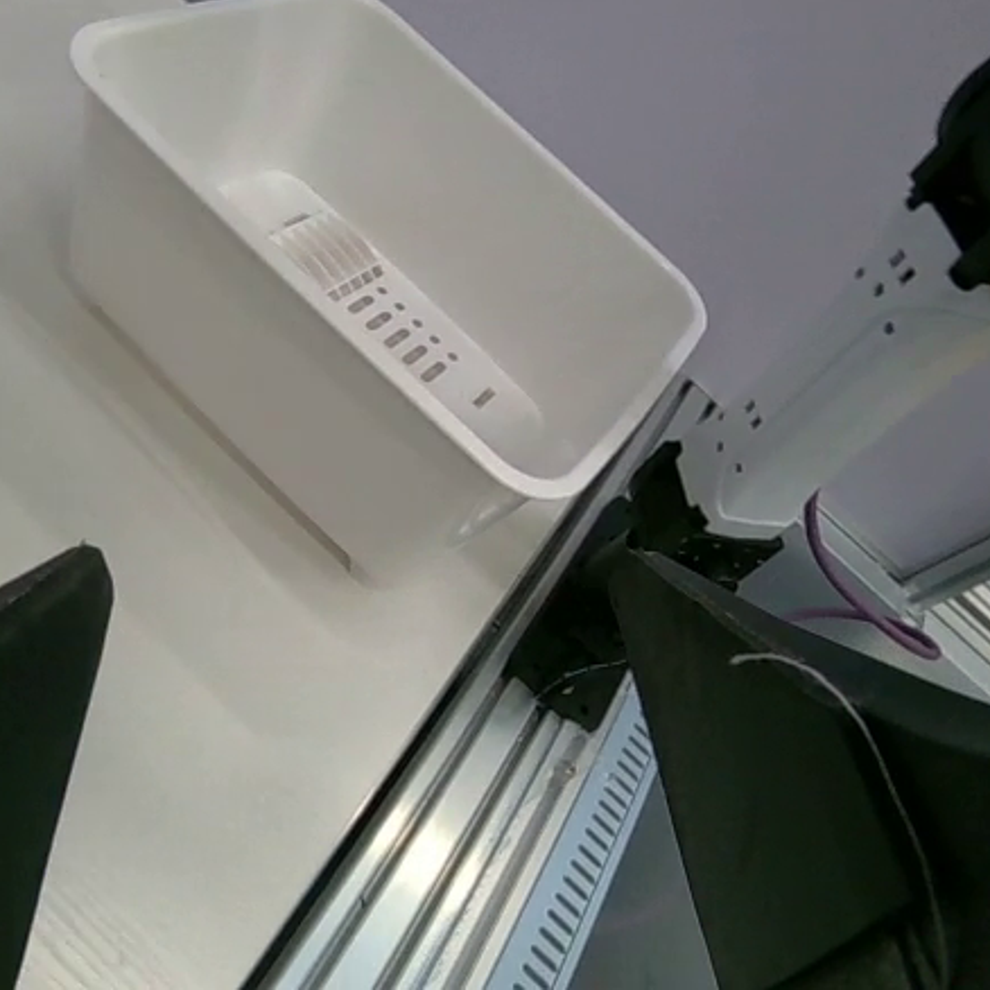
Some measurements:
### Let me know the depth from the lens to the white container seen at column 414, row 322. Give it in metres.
0.668 metres

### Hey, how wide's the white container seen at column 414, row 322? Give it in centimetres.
34.0 centimetres

